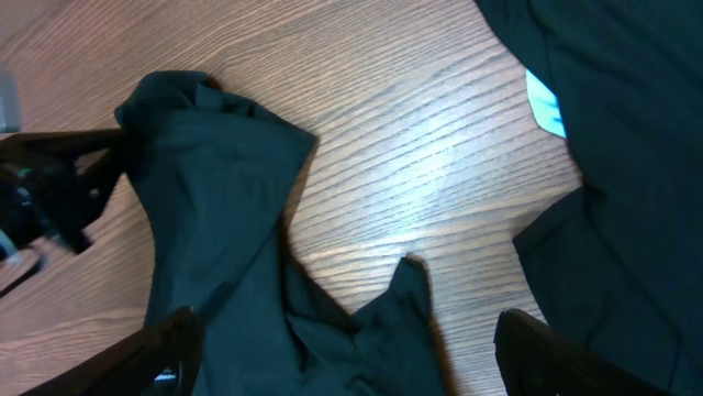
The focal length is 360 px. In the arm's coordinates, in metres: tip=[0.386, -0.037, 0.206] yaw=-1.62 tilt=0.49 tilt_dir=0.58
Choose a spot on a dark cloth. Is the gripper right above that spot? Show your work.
Dark cloth: pixel (611, 246)
Going straight down, the gripper lands at: (424, 228)
Gap right in the image ≈ 0.130 m
Gap up in the image ≈ -0.005 m
Image right, in the arm's axes = (cos(yaw), sin(yaw)) = (cos(-1.62), sin(-1.62)) = (-0.049, -0.999)
Image up, in the arm's axes = (-sin(yaw), cos(yaw)) = (0.999, -0.049)
Move = gap right * image right + gap up * image up = 0.130 * (-0.049, -0.999) + (-0.005) * (0.999, -0.049) = (-0.011, -0.130) m
Target = tip + move = (0.386, -0.037) + (-0.011, -0.130) = (0.375, -0.167) m
Length of the move = sqrt((-0.011)^2 + (-0.130)^2) = 0.130 m
Lined up (within 0.02 m)? 0.130 >= 0.02, so no
